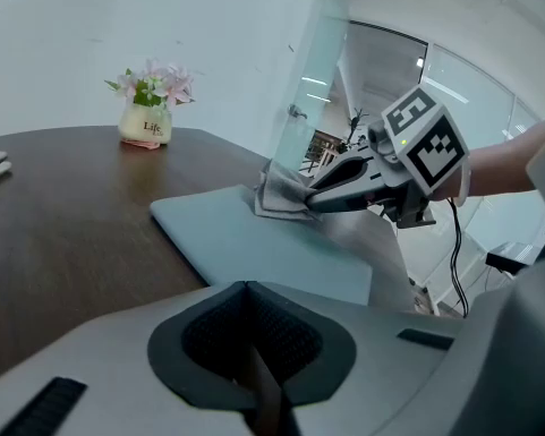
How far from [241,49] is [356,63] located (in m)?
3.423

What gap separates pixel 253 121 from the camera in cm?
96.8

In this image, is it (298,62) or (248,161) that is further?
(298,62)

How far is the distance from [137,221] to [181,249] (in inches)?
2.63

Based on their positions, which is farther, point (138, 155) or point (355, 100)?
point (355, 100)

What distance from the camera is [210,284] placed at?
122mm

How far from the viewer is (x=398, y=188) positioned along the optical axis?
0.514ft

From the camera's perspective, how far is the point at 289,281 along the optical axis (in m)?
0.154

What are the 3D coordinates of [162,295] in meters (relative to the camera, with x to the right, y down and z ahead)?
(-0.078, 0.059, 0.105)

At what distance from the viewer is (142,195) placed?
0.587 feet

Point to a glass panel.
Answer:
[318,82]

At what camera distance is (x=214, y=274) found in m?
0.125

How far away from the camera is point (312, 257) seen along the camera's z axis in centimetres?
18.9

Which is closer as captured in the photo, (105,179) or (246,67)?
(105,179)

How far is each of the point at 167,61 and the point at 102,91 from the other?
24.8cm

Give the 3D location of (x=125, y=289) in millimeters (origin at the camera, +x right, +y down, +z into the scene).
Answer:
(-103, 55, 93)

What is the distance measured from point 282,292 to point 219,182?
0.776 ft

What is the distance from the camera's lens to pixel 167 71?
9.06 inches
